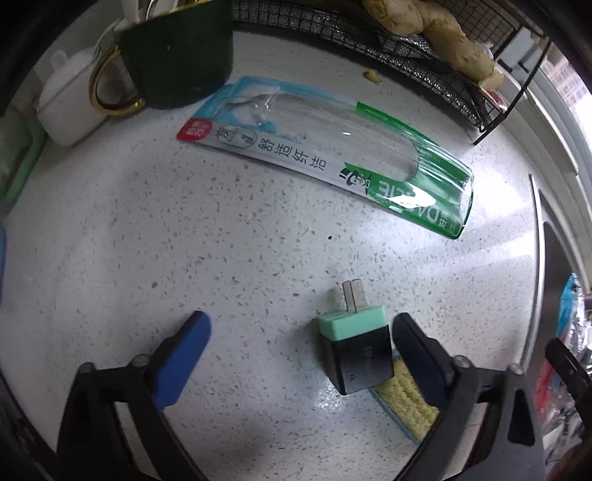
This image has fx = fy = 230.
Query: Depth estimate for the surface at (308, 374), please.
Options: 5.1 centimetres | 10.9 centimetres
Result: 10.9 centimetres
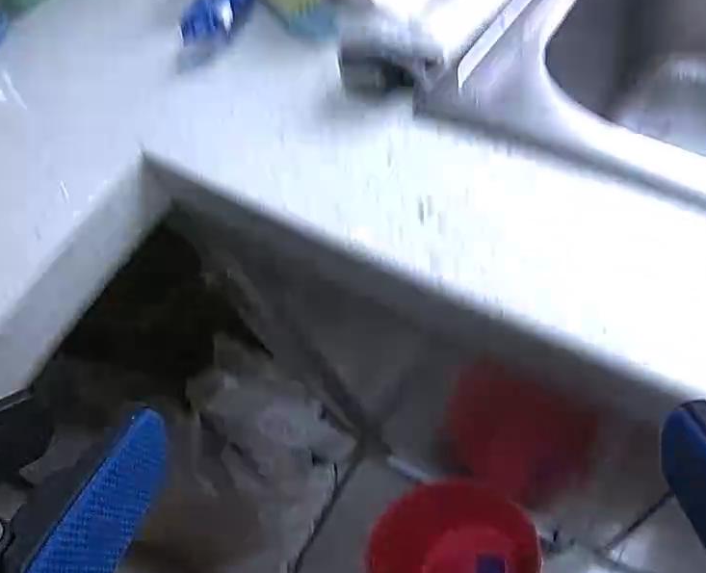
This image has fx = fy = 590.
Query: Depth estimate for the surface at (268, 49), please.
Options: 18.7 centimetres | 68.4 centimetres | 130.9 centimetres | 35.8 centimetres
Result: 35.8 centimetres
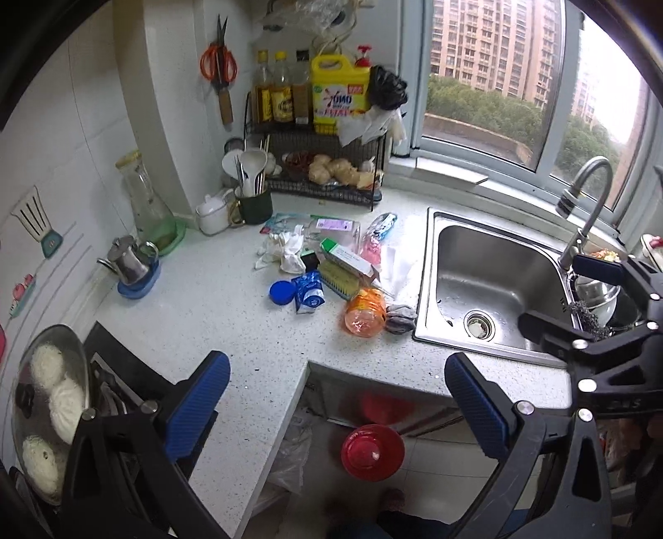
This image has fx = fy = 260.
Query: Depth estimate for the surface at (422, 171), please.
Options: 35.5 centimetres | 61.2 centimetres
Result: 61.2 centimetres
